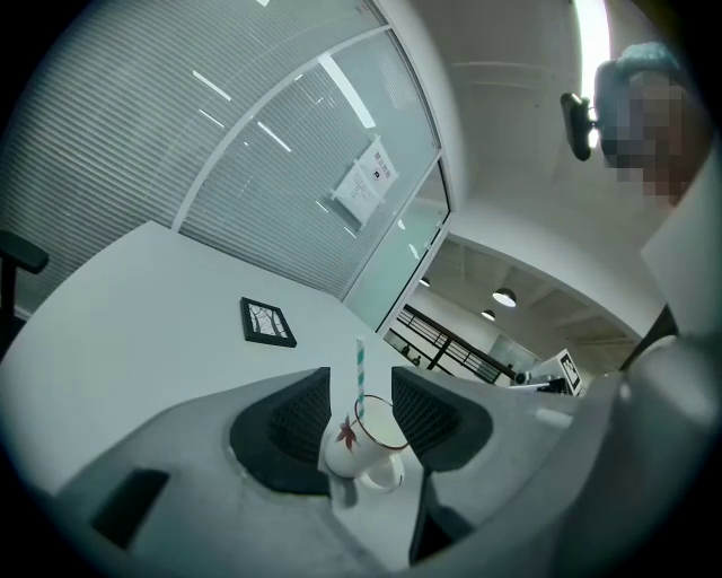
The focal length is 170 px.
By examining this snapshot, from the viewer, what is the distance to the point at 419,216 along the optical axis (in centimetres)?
167.3

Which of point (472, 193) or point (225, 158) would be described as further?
point (472, 193)

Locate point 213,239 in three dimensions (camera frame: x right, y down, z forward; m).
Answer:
(-0.625, -0.202, 0.574)

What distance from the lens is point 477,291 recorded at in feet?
14.668

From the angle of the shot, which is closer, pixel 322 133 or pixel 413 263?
pixel 322 133

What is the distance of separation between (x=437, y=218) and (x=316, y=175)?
5.723 feet

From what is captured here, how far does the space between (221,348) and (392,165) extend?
1.275 metres

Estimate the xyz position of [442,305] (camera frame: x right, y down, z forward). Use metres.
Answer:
(2.580, 0.570, 5.072)

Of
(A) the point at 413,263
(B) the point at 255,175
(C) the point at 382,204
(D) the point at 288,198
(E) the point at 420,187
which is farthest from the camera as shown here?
(A) the point at 413,263

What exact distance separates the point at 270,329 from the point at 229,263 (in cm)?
37.8

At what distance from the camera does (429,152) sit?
1185mm

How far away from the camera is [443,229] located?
2.090 metres

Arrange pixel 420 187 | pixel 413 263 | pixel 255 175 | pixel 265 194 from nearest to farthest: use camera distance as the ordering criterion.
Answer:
pixel 255 175 < pixel 265 194 < pixel 420 187 < pixel 413 263

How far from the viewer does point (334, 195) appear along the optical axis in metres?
0.849

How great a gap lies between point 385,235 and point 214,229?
110.3cm

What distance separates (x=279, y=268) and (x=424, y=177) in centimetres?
136.9

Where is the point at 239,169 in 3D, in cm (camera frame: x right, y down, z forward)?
(-48.8, -47.3, 51.5)

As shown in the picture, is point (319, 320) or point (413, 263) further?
point (413, 263)

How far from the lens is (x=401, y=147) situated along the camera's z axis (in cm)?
97.2

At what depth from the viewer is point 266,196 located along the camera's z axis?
2.123 ft

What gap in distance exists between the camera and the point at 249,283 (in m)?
0.508

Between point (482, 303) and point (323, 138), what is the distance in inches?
209.89

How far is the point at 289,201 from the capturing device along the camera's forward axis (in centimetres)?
72.7
